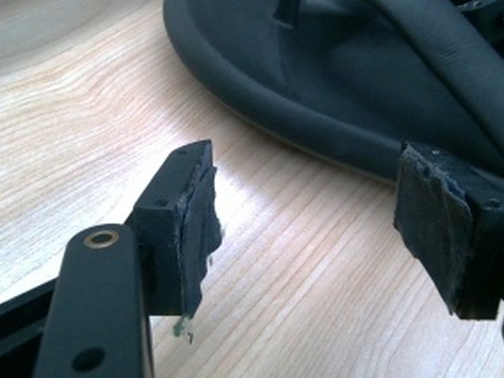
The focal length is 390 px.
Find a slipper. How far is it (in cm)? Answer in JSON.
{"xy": [355, 78], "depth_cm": 18.7}
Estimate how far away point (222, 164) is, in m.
0.17
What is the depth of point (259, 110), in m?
0.16
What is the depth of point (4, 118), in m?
0.15
